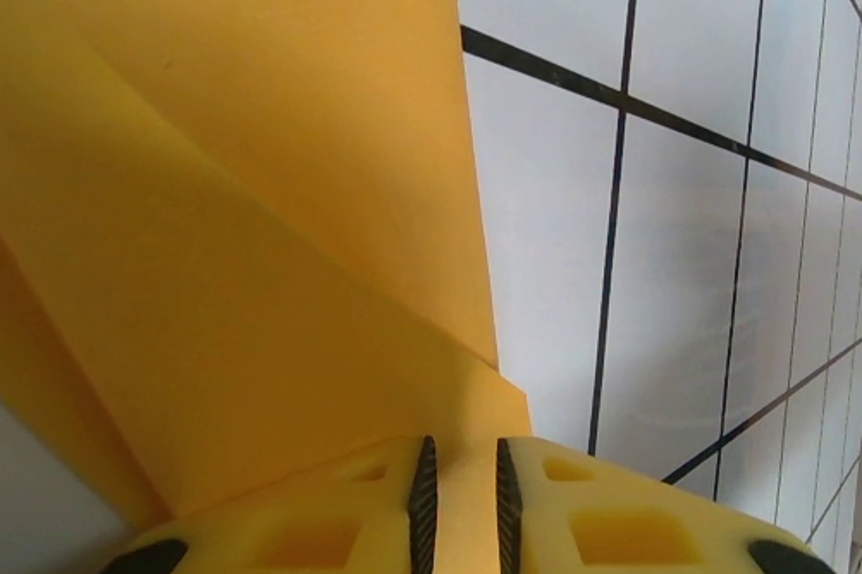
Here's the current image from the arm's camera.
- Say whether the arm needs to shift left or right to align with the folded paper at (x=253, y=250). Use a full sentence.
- With the gripper as reference, the folded paper at (x=253, y=250) sits to the left.
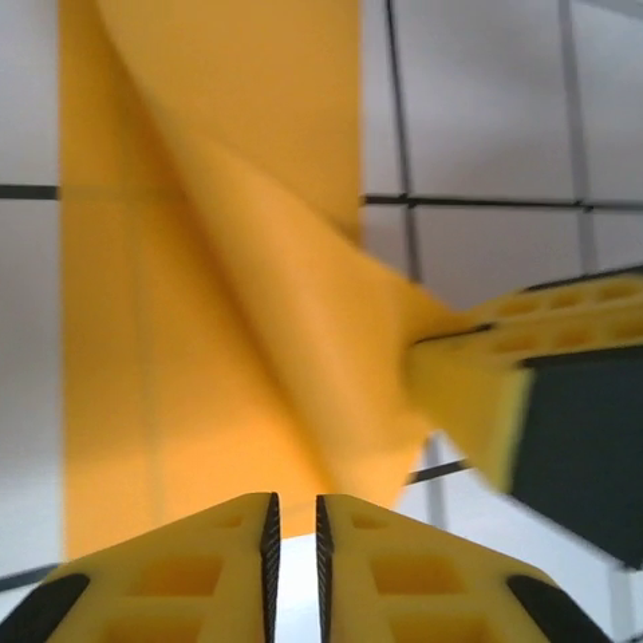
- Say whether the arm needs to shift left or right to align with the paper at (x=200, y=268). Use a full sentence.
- With the gripper as reference, the paper at (x=200, y=268) sits to the left.
